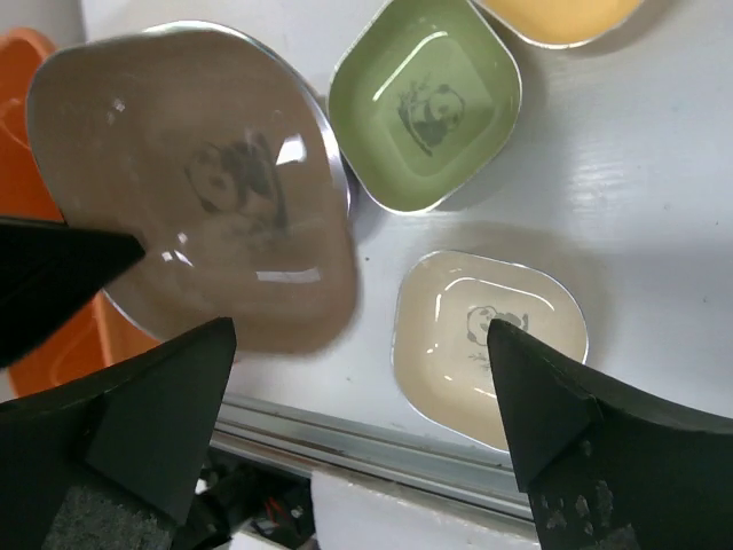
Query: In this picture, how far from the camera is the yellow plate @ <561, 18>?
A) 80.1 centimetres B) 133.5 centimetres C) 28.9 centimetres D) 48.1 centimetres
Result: C
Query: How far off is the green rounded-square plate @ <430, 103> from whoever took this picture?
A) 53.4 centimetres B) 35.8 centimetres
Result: B
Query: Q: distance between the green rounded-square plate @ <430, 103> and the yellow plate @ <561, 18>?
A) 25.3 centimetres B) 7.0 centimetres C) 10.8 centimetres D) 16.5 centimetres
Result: C
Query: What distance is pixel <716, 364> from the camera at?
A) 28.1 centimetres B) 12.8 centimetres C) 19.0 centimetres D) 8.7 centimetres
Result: A
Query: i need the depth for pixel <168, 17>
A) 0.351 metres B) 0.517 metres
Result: B
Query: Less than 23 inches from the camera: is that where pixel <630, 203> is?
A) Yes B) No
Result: A
